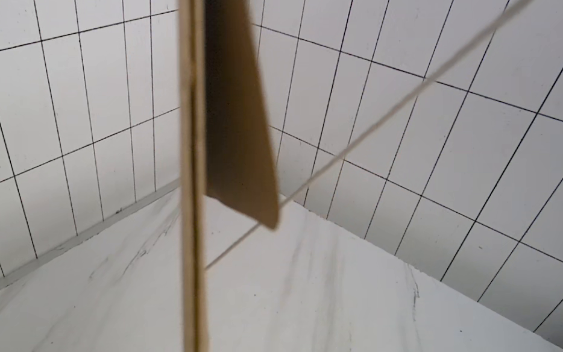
### Say which is more distant from the camera: point [300, 314] or point [443, 275].
point [443, 275]

### Say which is more distant from the camera: point [405, 111] or point [3, 17].
point [405, 111]

### Say which is more distant from the camera: point [454, 116] or point [390, 249].
point [390, 249]

